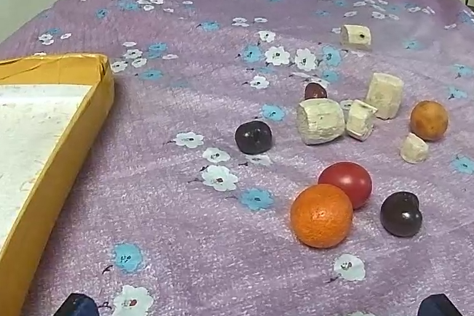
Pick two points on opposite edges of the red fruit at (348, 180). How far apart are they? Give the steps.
True span: about 3.1 cm
Edges: (328, 166), (370, 196)
Apparent span = sqrt((370 - 328)^2 + (196 - 166)^2) = 52 px
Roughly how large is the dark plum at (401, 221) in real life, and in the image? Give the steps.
True span: about 2.7 cm
Edges: (401, 191), (401, 238)
Apparent span = 238 - 191 = 47 px
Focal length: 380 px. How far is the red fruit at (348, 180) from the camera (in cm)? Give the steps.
Depth = focal length * true span / apparent span = 380 * 3.1 / 52 = 22.7 cm
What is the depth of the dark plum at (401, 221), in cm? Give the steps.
Depth = focal length * true span / apparent span = 380 * 2.7 / 47 = 21.8 cm
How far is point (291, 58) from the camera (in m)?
0.37
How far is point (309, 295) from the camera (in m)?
0.18
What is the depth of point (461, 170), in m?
0.26
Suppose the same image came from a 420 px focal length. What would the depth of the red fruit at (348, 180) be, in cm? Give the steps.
Depth = focal length * true span / apparent span = 420 * 3.1 / 52 = 25.0 cm
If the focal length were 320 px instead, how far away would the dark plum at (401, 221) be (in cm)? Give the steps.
Depth = focal length * true span / apparent span = 320 * 2.7 / 47 = 18.4 cm
